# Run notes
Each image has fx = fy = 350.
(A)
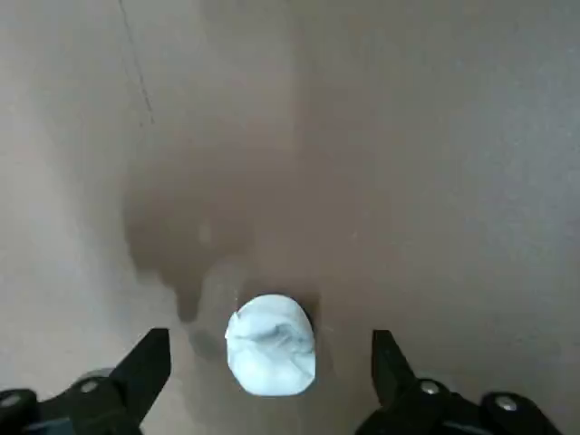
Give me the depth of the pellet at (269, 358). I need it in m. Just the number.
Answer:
0.148
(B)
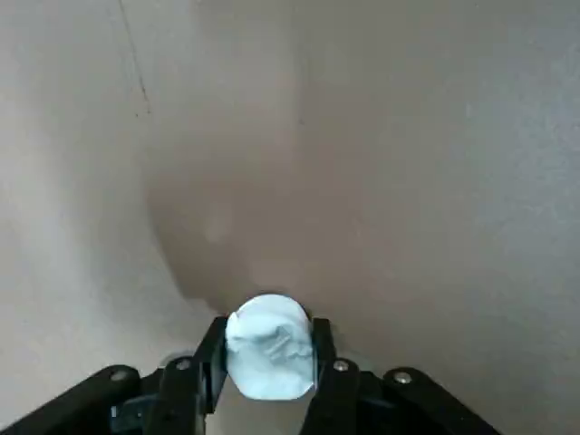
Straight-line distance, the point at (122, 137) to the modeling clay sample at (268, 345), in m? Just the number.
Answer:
0.098
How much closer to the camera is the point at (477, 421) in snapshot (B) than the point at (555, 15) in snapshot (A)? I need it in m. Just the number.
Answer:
0.044
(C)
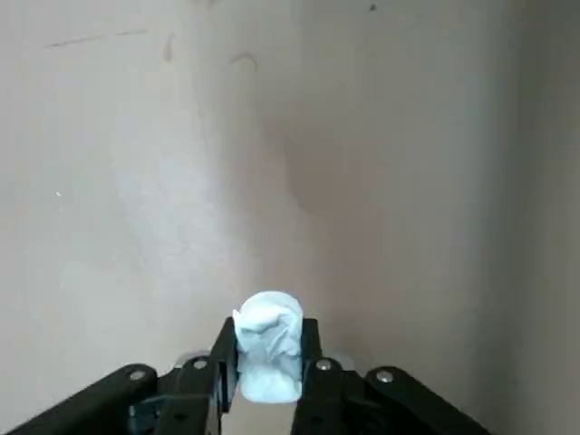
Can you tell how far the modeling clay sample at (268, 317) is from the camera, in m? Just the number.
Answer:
0.141
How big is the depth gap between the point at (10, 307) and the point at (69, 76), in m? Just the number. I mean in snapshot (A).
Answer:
0.028
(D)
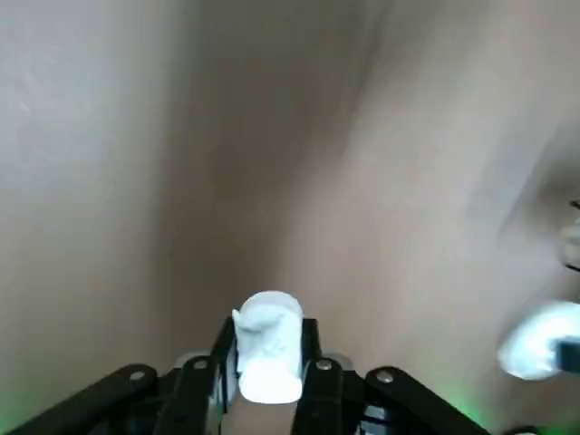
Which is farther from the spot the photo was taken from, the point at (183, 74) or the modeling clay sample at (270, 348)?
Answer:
point at (183, 74)
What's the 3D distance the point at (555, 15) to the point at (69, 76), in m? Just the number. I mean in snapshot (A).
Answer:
0.181
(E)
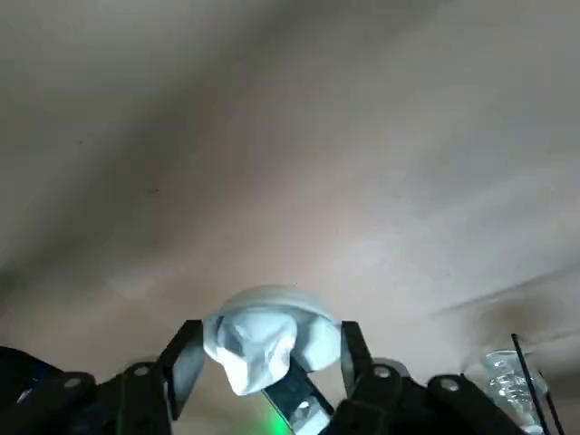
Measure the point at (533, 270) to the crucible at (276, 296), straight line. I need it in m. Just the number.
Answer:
0.370
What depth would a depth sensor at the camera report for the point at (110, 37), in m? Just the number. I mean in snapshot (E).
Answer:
0.294
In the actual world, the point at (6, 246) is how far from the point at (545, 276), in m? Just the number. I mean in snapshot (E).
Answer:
0.664
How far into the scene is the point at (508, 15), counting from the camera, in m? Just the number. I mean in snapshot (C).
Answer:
0.206
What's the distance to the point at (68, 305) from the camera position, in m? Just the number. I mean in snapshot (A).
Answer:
0.160
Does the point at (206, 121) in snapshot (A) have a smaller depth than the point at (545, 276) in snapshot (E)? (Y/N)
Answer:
Y
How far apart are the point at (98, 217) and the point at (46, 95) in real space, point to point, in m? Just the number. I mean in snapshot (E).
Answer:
0.141
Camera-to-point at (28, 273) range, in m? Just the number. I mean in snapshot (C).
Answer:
0.253
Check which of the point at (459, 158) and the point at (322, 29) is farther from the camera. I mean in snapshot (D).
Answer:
point at (459, 158)
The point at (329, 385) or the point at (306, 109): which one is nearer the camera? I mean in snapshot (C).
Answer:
point at (329, 385)
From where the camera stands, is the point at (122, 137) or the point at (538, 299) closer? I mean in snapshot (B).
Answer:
point at (122, 137)
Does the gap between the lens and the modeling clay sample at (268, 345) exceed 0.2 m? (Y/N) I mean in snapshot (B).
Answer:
N
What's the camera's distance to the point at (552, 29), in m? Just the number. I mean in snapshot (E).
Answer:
0.263
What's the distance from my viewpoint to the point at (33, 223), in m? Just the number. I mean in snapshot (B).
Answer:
0.143
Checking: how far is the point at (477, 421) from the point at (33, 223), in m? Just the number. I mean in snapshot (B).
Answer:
0.169
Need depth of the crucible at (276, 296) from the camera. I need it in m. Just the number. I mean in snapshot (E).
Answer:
0.157
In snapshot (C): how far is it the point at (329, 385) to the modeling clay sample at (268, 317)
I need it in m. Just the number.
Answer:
0.048
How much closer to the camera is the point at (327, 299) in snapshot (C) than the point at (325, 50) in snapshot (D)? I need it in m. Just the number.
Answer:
0.057
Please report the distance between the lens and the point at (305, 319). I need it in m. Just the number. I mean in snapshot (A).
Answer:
0.153
